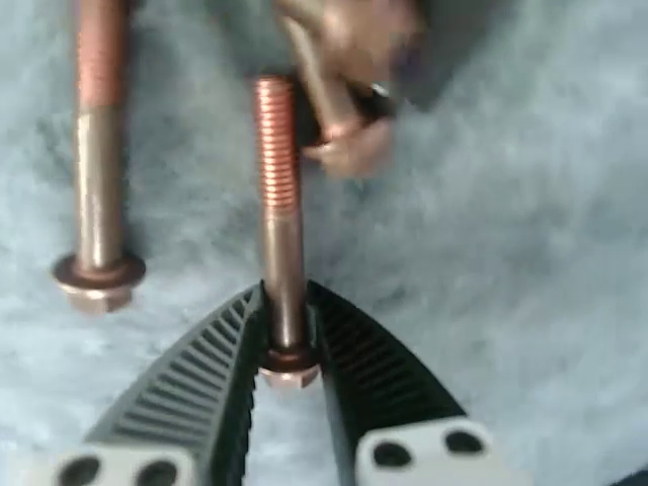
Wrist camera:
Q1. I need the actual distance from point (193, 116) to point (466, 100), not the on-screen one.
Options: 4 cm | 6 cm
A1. 6 cm

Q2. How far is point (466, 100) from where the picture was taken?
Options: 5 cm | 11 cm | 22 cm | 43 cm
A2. 11 cm

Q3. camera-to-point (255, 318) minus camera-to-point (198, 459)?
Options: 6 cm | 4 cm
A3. 4 cm

